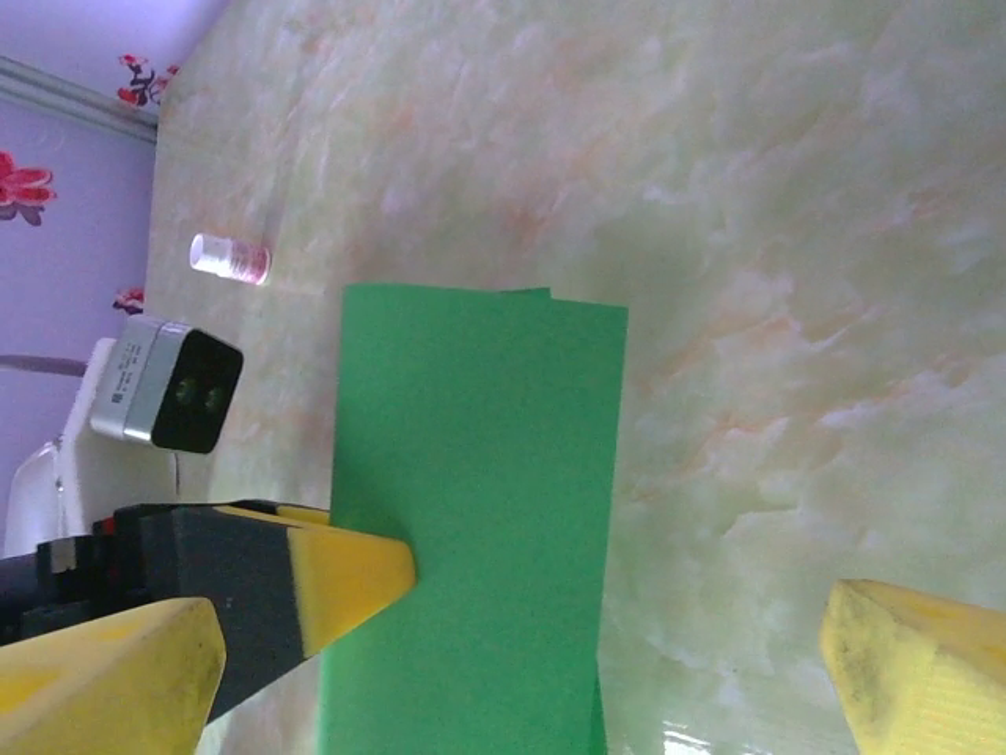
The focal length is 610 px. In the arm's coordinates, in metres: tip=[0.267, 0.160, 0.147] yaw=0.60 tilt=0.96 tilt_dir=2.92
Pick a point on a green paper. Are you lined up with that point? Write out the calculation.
Green paper: pixel (477, 412)
Where the gripper would land if lowered straight down: (824, 557)
Error right in the picture: about -0.076 m
Error up in the picture: about 0.047 m
Picture right, in the arm's axes = (cos(yaw), sin(yaw)) = (cos(0.60), sin(0.60)) = (0.825, 0.565)
Picture up, in the arm's axes = (-sin(yaw), cos(yaw)) = (-0.565, 0.825)
Move = error right * picture right + error up * picture up = -0.076 * (0.825, 0.565) + 0.047 * (-0.565, 0.825) = (-0.089, -0.004) m
Target = tip + move = (0.267, 0.160) + (-0.089, -0.004) = (0.178, 0.156) m
Distance to move = sqrt((-0.089)^2 + (-0.004)^2) = 0.089 m
Lined up (within 0.02 m)? 0.089 >= 0.02, so no
